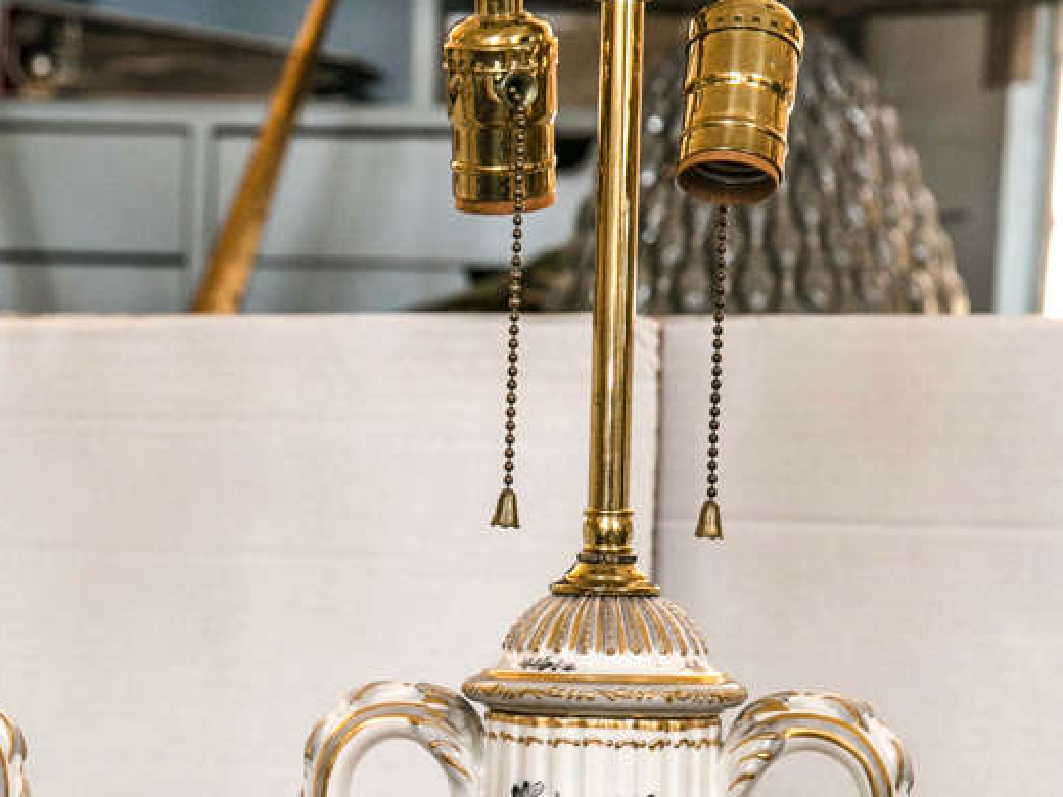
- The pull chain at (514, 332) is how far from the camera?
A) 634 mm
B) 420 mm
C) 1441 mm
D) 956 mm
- C
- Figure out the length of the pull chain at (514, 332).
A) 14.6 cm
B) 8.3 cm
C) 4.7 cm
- A
